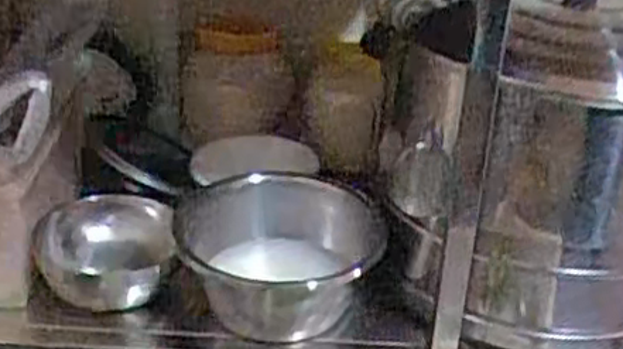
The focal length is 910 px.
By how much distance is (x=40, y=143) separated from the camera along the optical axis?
0.863m

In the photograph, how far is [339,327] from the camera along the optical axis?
978 mm

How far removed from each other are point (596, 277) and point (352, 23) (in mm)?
384

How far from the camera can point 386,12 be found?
1016mm

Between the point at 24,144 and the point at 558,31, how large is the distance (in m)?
0.519

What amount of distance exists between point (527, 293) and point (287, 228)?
285mm

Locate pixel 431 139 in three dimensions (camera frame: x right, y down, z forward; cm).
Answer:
(14.5, -4.3, 109.9)

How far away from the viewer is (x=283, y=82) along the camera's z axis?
1.127 meters

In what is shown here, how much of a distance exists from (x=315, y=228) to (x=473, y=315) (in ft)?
0.706

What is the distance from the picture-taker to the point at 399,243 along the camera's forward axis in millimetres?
937

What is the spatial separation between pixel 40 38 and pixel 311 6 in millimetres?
328

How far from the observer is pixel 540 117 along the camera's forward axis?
81.5cm

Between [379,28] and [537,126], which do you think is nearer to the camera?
[537,126]

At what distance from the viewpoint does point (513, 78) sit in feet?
2.588

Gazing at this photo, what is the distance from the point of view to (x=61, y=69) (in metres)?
1.126

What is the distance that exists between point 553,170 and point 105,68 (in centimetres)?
55.8

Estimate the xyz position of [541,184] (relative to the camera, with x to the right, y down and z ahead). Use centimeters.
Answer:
(21.7, 0.9, 85.3)

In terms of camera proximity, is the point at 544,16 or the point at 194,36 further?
the point at 194,36

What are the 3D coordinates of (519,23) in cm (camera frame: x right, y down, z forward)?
(20.3, -14.8, 88.2)

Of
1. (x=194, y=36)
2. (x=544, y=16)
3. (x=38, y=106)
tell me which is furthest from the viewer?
(x=194, y=36)

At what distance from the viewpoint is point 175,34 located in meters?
1.018

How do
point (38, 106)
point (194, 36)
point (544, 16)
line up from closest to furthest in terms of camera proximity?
1. point (38, 106)
2. point (544, 16)
3. point (194, 36)

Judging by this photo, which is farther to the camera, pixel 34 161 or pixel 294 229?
pixel 294 229
